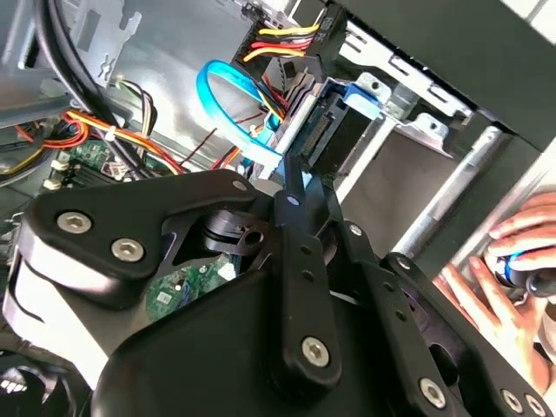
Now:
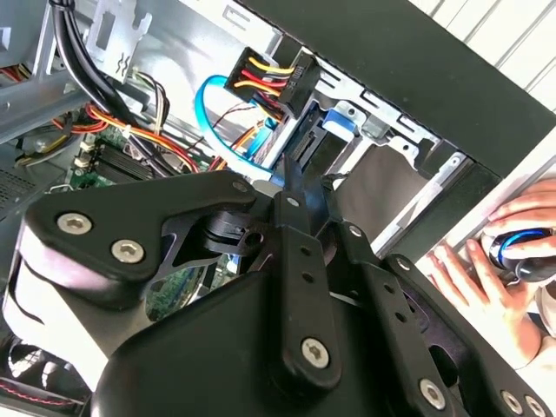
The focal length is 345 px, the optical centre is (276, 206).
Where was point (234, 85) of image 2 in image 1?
[244, 59]
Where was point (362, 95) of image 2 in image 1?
[390, 61]
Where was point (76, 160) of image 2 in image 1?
[46, 182]
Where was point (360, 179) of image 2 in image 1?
[362, 192]
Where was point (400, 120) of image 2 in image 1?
[430, 89]
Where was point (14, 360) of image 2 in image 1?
out of view
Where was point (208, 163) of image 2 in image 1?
hidden
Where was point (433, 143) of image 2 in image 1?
[466, 117]
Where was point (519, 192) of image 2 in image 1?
[517, 204]
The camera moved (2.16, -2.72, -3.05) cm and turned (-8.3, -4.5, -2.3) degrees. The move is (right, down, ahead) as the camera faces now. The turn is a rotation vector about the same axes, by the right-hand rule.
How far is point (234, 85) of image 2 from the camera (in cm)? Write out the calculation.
In image 1: (244, 59)
Lens distortion: small
Corrected for the turn = (244, 59) rotated by (8.3, 4.5, 2.3) degrees = (277, -4)
Shift in y = -4 - 85 = -89 px
Pixels from centre = -4 - 206 = -210 px
Depth = (focal length * move down - pixels from centre * move ahead) / shift = (345 * (-2.72) - (-210) * (-3.05)) / (-89) = (-938.4 - 640.5) / (-89) = -1578.9 / (-89) = 17.7 cm
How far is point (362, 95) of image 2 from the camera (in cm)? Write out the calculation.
In image 1: (390, 61)
Lens distortion: small
Corrected for the turn = (390, 61) rotated by (8.3, 4.5, 2.3) degrees = (439, -2)
Shift in y = -2 - 95 = -97 px
Pixels from centre = -2 - 206 = -208 px
Depth = (focal length * move down - pixels from centre * move ahead) / shift = (345 * (-2.72) - (-208) * (-3.05)) / (-97) = (-938.4 - 634.4) / (-97) = -1572.8 / (-97) = 16.2 cm
